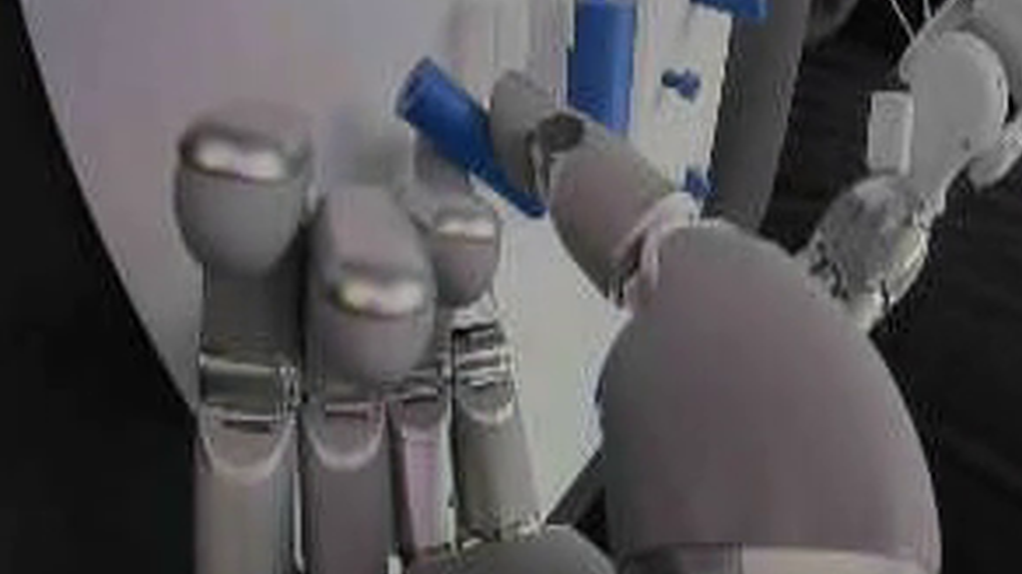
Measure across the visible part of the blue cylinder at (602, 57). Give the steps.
Real size ~ 2.3 cm
Opposite edges: (568, 55), (631, 60)
Size in pixels = sqrt((631 - 568)**2 + (60 - 55)**2) = 63 px
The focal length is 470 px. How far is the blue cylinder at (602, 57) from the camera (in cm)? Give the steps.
Depth = focal length * real size / size in pixels = 470 * 2.3 / 63 = 17.2 cm
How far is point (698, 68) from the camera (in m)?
0.300
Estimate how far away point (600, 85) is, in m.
0.169
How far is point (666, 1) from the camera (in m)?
0.236
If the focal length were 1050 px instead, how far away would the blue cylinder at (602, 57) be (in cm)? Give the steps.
Depth = focal length * real size / size in pixels = 1050 * 2.3 / 63 = 38.3 cm
